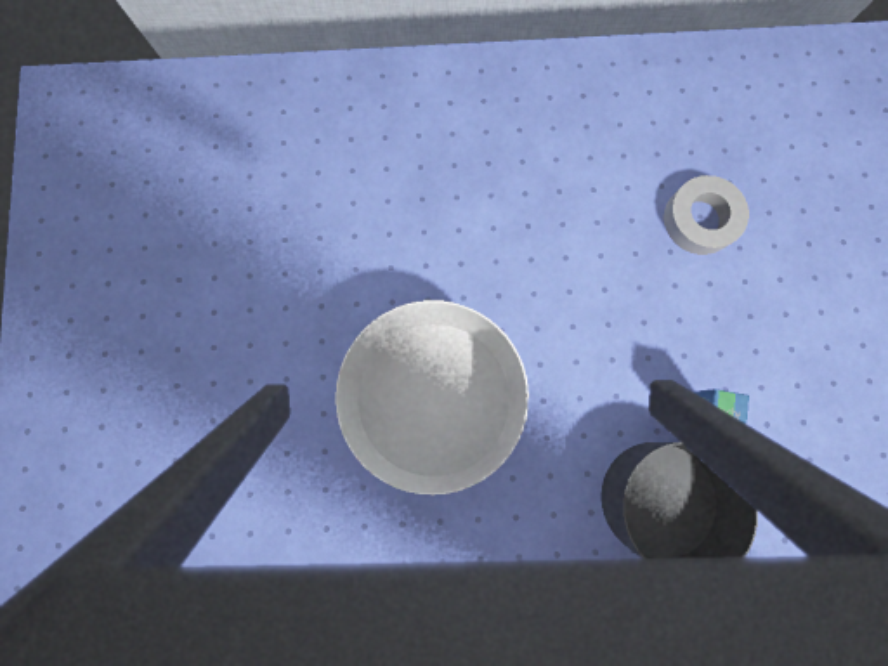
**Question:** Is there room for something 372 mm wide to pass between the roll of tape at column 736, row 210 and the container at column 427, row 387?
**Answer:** Nope.

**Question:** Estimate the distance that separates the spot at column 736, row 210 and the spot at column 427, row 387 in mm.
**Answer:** 287

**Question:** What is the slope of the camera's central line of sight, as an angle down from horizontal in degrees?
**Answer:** 81

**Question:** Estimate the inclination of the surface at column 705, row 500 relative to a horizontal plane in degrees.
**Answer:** 0

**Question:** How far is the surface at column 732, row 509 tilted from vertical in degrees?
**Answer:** 2

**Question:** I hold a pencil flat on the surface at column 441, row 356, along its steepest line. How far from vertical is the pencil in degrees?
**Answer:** 90

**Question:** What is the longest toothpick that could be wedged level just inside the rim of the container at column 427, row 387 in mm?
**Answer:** 130

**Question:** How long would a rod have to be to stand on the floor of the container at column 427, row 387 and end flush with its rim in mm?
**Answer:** 58

